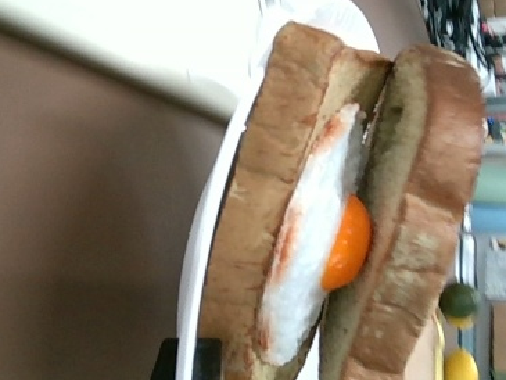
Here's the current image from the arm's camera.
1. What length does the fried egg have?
Roughly 0.088 meters at its longest.
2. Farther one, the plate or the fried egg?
Looks like the fried egg.
